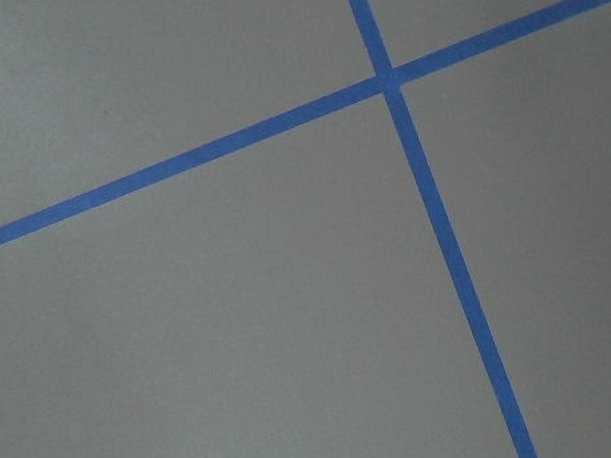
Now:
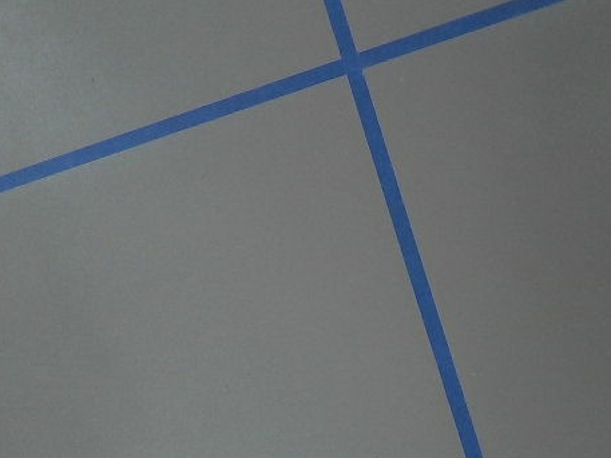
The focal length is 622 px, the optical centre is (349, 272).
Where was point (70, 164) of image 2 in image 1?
[87, 204]
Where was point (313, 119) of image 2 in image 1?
[349, 143]
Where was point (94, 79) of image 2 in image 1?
[107, 111]
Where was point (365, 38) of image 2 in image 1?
[401, 52]
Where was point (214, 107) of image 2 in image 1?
[240, 135]
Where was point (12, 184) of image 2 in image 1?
[26, 229]
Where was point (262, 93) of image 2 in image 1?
[292, 117]
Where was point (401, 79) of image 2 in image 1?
[442, 94]
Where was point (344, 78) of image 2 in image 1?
[380, 96]
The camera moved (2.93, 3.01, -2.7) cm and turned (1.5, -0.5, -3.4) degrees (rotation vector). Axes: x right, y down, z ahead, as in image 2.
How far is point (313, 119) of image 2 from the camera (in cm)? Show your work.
Same point in image 1: (349, 143)
Lens distortion: small
Corrected for the turn = (349, 143) rotated by (-1.5, 0.5, 3.4) degrees = (362, 160)
Parallax in x = 362 - 313 = 49 px
Pixels from centre = 362 - 349 = 13 px
Depth = (focal length * move right - pixels from centre * move ahead) / parallax = (622 * 2.93 - 13 * (-2.7)) / 49 = (1822.46 - (-35.1)) / 49 = 1857.56 / 49 = 37.9 cm
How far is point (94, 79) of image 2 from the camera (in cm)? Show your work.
Same point in image 1: (107, 111)
Lens distortion: small
Corrected for the turn = (107, 111) rotated by (-1.5, 0.5, 3.4) degrees = (124, 115)
Parallax in y = 115 - 79 = 36 px
Pixels from centre = 115 - 272 = -157 px
Depth = (focal length * move down - pixels from centre * move ahead) / parallax = (622 * 3.01 - (-157) * (-2.7)) / 36 = (1872.22 - 423.9) / 36 = 1448.32 / 36 = 40.2 cm
